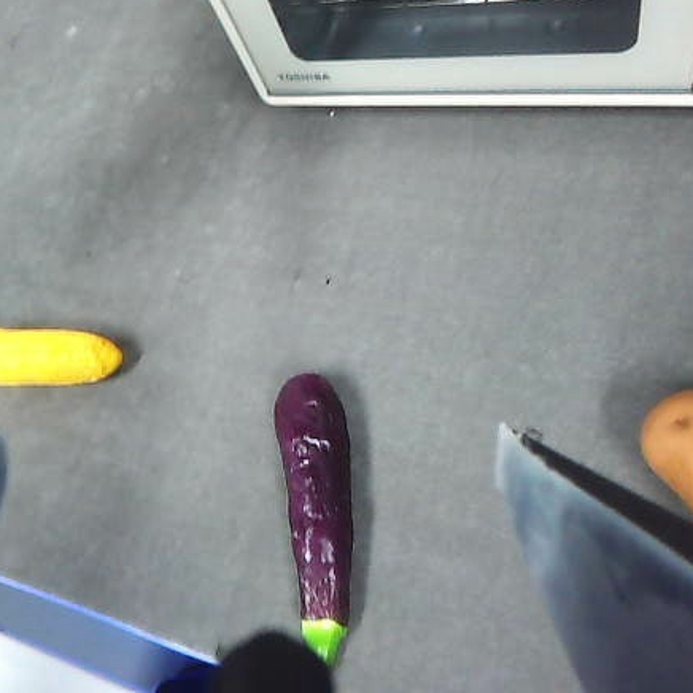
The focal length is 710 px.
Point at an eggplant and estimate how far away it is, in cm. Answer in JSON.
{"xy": [310, 429], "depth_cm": 42.8}
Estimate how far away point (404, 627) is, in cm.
40.0
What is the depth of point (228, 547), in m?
0.455
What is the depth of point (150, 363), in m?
0.534
